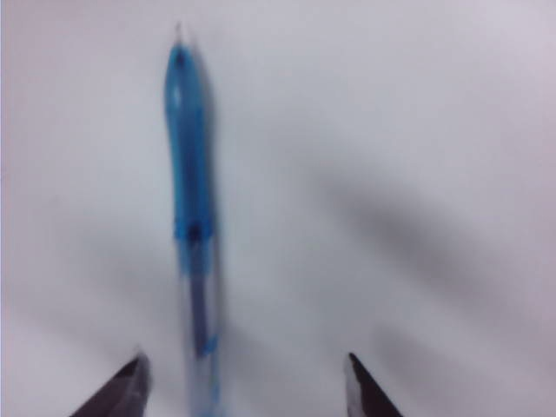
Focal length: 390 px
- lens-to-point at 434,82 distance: 10.1 cm
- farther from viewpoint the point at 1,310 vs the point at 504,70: the point at 1,310
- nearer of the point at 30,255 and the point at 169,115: the point at 169,115
